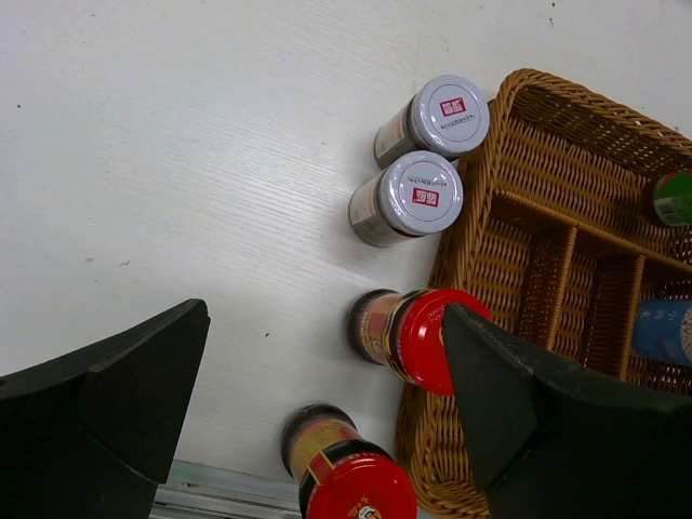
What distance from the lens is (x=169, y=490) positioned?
0.33 metres

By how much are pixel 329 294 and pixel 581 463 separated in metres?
0.32

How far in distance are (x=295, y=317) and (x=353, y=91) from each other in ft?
0.71

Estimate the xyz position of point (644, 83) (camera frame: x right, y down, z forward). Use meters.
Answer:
(0.364, -0.213, 0.498)

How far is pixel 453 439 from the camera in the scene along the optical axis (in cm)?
39.5

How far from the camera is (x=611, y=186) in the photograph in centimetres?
46.4

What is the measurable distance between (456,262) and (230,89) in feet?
0.80

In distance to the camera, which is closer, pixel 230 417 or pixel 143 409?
pixel 143 409

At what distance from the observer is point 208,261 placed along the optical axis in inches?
13.95

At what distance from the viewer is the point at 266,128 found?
374 mm

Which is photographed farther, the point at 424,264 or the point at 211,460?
the point at 424,264

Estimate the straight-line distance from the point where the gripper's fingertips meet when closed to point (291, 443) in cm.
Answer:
21.5

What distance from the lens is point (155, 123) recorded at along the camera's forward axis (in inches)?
13.79

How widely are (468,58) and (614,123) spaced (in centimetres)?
15.7

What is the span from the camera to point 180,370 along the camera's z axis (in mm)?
126

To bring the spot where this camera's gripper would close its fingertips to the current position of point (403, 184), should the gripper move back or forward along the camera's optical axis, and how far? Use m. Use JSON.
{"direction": "forward", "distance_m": 0.153}

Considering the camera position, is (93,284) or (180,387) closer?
(180,387)

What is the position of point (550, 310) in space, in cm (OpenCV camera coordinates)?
(19.2, 4.3, 38.0)

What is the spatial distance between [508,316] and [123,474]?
0.39 m

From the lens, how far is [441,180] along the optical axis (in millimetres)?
310

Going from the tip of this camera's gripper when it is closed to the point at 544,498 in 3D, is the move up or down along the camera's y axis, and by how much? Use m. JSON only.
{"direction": "down", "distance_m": 0.026}

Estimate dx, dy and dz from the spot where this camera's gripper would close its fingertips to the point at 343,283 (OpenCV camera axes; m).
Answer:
(0.010, 0.001, 0.234)

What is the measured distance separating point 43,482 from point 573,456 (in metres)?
0.09

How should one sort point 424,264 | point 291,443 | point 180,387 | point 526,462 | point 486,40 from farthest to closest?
point 486,40 → point 424,264 → point 291,443 → point 180,387 → point 526,462

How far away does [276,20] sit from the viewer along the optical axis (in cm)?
38.3

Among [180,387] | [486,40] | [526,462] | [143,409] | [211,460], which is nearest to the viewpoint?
[526,462]

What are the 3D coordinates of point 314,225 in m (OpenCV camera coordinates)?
(-0.021, -0.034, 0.380)
